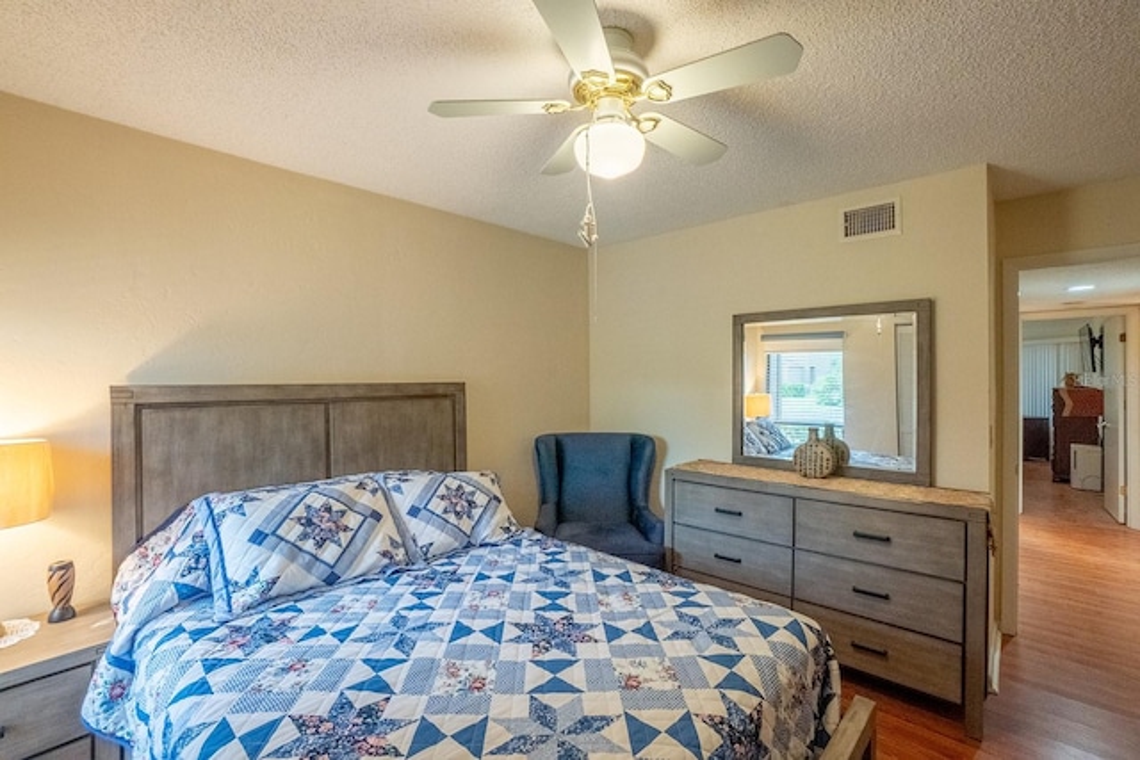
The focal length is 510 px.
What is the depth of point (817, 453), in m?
2.69
